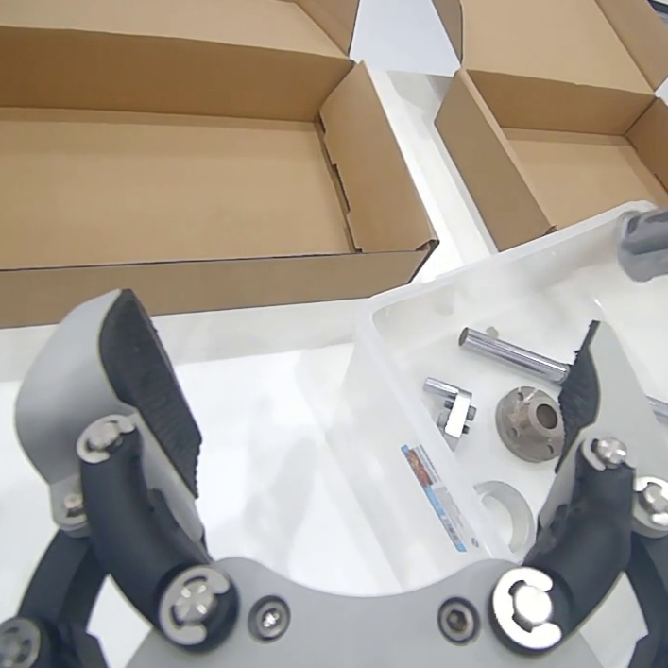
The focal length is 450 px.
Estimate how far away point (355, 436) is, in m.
0.300
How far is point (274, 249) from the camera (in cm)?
36.0
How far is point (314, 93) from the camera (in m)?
0.429
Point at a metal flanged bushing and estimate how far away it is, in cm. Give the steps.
Position in the image: (529, 425)
Edges: (519, 388), (540, 461)
Size in pixels = √((540 - 519)² + (461 - 388)²) = 76 px
Real size ≈ 5.4 cm
Depth = focal length × real size / size in pixels = 450 × 5.4 / 76 = 32.0 cm
